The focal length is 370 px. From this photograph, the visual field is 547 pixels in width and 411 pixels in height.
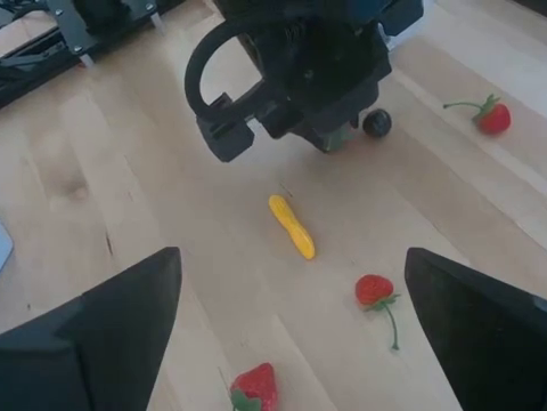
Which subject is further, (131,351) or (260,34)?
(260,34)

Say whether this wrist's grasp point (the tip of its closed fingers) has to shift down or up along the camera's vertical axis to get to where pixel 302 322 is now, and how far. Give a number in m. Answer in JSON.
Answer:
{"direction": "down", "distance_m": 0.071}

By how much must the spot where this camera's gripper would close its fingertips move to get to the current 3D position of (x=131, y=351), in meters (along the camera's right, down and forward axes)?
(-0.037, 0.011, -0.037)

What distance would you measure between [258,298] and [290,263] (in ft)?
0.126

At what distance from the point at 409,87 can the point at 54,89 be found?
17.43 inches

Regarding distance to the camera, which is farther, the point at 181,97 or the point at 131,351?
the point at 181,97

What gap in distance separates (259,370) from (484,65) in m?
0.344

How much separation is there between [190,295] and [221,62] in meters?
0.276

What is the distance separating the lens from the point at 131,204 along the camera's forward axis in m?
0.364

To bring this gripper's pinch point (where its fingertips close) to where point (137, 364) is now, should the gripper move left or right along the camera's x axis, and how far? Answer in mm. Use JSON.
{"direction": "left", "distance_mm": 37}

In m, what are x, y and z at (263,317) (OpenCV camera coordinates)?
(-0.008, 0.087, 0.287)

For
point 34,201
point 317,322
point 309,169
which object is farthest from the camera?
point 34,201

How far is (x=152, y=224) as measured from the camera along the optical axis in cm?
34.9

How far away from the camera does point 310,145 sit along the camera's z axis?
35.4 centimetres

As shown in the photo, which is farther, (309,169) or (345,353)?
(309,169)

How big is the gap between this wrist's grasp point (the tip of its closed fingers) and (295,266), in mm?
195

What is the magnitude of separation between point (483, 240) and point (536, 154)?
92 millimetres

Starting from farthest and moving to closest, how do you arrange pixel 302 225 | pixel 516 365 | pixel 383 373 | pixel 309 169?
pixel 309 169 → pixel 302 225 → pixel 383 373 → pixel 516 365

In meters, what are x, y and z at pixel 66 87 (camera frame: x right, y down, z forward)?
(-0.273, -0.155, 0.476)

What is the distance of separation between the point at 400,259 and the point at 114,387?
0.837 ft

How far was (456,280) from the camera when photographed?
8.4 centimetres

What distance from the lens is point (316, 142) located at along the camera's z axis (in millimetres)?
324

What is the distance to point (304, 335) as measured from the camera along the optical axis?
27.5 cm

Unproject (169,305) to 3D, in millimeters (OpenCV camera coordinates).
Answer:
(-26, 25, 92)

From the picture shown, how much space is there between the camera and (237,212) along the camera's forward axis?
33.6cm

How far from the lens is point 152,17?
1.590 ft

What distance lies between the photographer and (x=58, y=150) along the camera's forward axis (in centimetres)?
42.4
